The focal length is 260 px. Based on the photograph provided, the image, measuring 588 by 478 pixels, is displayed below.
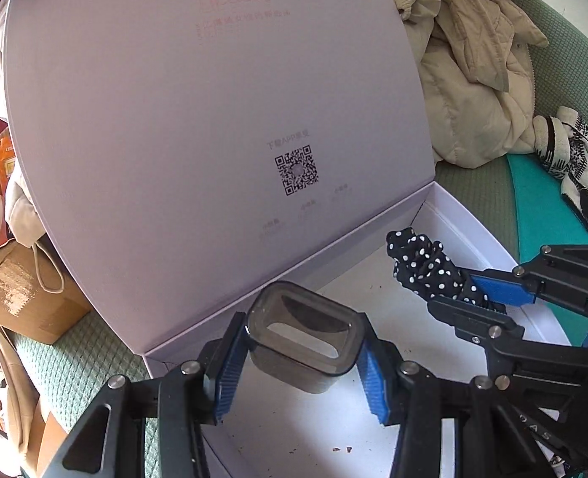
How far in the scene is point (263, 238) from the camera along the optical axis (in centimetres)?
14.4

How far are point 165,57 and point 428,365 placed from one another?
0.901ft

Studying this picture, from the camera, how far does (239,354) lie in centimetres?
9.6

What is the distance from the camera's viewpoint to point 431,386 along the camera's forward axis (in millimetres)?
62

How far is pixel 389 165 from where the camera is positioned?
173 mm

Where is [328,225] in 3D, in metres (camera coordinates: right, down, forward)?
(0.022, -0.009, 0.163)

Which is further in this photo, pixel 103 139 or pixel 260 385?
pixel 260 385

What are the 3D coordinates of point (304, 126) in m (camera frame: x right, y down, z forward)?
(0.005, -0.062, 0.134)

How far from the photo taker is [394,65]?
5.84 inches

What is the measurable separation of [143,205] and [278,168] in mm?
72

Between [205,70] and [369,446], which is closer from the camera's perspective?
[205,70]

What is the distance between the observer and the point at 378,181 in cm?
17.2

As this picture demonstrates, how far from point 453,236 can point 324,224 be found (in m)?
0.131

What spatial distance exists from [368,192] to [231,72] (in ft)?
0.380

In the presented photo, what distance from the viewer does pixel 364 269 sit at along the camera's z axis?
0.750ft

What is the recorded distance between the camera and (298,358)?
0.096 m

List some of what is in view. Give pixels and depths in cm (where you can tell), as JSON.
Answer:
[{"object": "small smoky clear rectangular container", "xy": [304, 347]}, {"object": "black polka-dot scrunchie", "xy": [426, 267], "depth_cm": 15.1}, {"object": "beige padded jacket", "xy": [473, 73], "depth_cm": 22.5}, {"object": "open lilac box", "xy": [464, 224], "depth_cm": 18.7}, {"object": "patterned black-and-white cloth", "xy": [582, 174]}]

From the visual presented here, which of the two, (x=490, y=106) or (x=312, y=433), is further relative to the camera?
(x=490, y=106)
